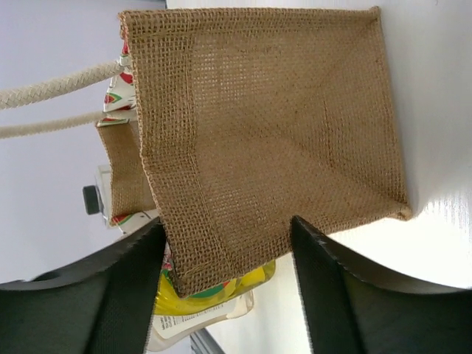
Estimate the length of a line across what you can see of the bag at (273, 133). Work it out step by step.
True span ≈ 23.4 cm
Opposite edges: (110, 160), (393, 115)
Span in the image = √((393 − 110)² + (160 − 115)²) = 287 px
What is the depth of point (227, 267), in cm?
13.1
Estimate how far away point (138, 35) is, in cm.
11.2
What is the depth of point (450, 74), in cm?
15.5
